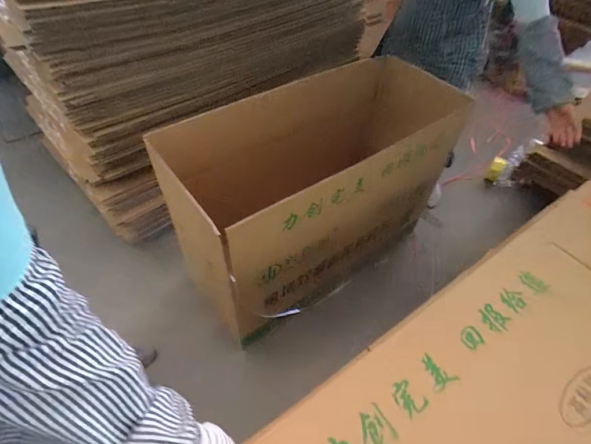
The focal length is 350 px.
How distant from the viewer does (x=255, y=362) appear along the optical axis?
128.9 cm

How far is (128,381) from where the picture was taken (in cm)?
37.3

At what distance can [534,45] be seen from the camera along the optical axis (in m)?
1.16

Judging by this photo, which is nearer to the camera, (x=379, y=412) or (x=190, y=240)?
(x=379, y=412)

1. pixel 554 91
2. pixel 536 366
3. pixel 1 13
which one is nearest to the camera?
pixel 536 366

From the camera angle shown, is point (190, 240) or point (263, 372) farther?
point (263, 372)

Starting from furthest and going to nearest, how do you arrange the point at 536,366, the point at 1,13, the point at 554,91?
1. the point at 554,91
2. the point at 1,13
3. the point at 536,366

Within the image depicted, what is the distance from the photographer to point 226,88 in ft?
4.46

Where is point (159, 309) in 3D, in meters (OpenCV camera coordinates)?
(-0.523, 0.336, 1.339)

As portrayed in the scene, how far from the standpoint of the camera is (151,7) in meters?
1.13

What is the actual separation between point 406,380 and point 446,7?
1.35 metres

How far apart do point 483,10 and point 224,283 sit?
1436 mm

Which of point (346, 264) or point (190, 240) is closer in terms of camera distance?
point (190, 240)

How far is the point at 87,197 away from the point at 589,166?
229.1cm

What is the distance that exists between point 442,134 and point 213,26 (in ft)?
3.00

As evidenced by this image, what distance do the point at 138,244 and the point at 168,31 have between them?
82.3cm

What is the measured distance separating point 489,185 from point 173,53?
1758 mm

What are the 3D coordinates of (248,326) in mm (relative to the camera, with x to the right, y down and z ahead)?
(-171, 377, 1260)

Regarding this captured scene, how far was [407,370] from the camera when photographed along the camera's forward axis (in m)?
0.66

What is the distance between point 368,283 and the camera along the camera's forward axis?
1472 millimetres

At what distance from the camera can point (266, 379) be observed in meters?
1.32

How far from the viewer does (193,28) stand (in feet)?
3.83

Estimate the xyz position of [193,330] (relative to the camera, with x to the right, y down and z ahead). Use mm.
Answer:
(-389, 411, 1323)
